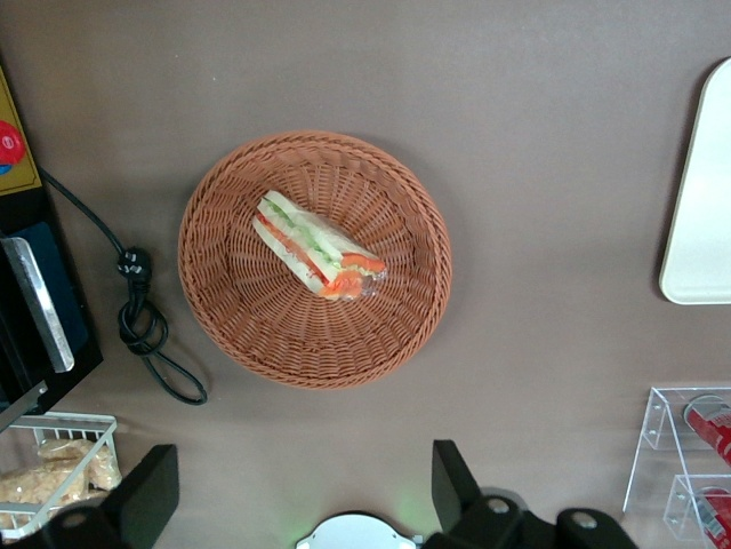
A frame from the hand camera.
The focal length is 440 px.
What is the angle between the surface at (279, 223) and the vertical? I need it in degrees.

36°.

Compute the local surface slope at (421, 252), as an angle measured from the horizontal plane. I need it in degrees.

60°.

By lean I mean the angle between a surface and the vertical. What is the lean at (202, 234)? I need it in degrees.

31°.

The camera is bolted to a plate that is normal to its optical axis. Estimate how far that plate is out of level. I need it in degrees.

21°.

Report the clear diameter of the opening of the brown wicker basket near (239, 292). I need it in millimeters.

272 mm.

